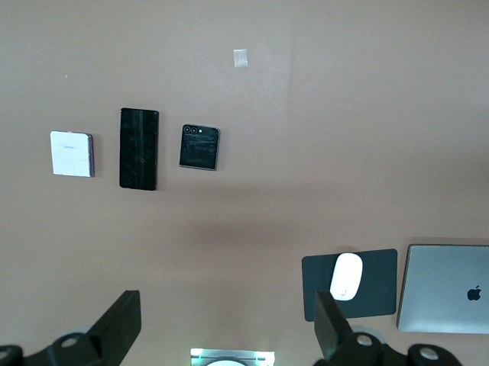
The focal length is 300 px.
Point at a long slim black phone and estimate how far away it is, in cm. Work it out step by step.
Location: (138, 122)
Edges: (137, 189), (139, 109)
Apparent size = √((139 − 137)² + (189 − 109)²) = 80 px
Real size ≈ 15.6 cm
Distance from the camera = focal length × real size ÷ apparent size = 300 × 15.6 ÷ 80 = 58.5 cm
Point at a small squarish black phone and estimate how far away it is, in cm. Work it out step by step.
Location: (199, 148)
Edges: (197, 167), (201, 126)
Apparent size = √((201 − 197)² + (167 − 126)²) = 41 px
Real size ≈ 8.2 cm
Distance from the camera = focal length × real size ÷ apparent size = 300 × 8.2 ÷ 41 = 60.0 cm
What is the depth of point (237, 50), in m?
0.544
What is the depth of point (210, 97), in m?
0.565
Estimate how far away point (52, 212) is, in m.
0.618
